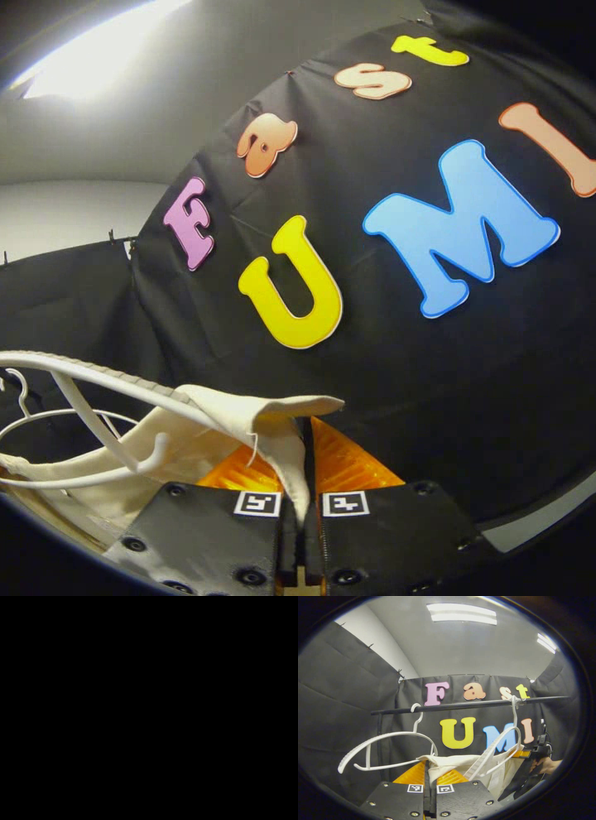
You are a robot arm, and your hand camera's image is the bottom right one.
Tell me how far into the scene the black rail near (467, 704) sits, measured from the camera. (in centimeters) No need to be exact. Say it as you would aloud.
twenty-six centimetres

Please compare pixel (410, 779) and pixel (480, 658) and say which is nearer to the camera.
pixel (410, 779)

Estimate the depth separation of pixel (465, 645) relative to pixel (511, 695). (in centimeters) No need to be exact. Say it as you would aloud.
sixty-one centimetres

What's the range from the camera to pixel (442, 639) (centimeters)? No need to be exact. Say it as you would aloud.
one hundred forty-two centimetres

Give me the range from the camera to pixel (380, 721). (in centimeters) No need to be exact. Say it as you would aloud.
twenty-nine centimetres

Tell me how far into the scene pixel (437, 777) sits, measured from the camera. (in centimeters) No need to be exact. Say it as you would aloud.
nine centimetres

Measure how far pixel (410, 779) and the black rail near (467, 704) are from each other. (in centimeters) No need to be exact. Say it as you would aloud.
twenty-two centimetres

